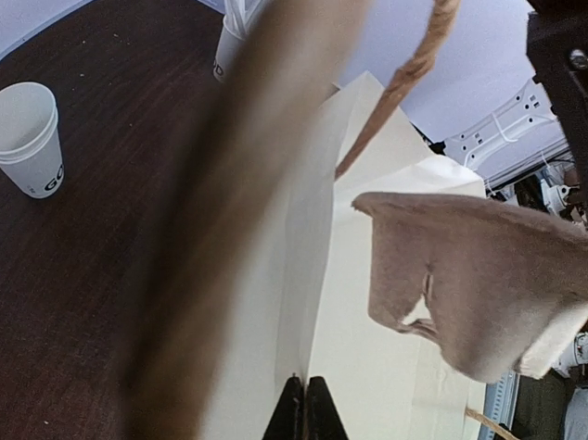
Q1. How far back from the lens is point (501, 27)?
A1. 42.8 cm

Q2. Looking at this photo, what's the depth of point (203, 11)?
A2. 54.2 cm

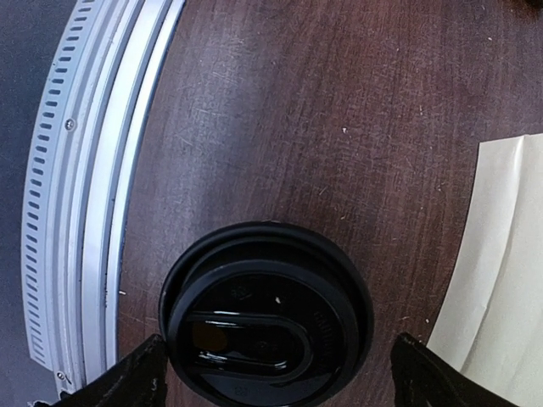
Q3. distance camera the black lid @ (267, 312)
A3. 9.2 cm

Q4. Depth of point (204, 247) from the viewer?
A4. 10.4 cm

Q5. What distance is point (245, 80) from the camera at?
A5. 20.6 cm

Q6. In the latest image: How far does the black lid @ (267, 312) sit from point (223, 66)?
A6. 18.6 cm

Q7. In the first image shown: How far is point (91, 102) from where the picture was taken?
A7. 37.2 cm

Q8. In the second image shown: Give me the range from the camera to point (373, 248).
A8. 21.5 cm

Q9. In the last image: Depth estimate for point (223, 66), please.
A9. 20.5 cm

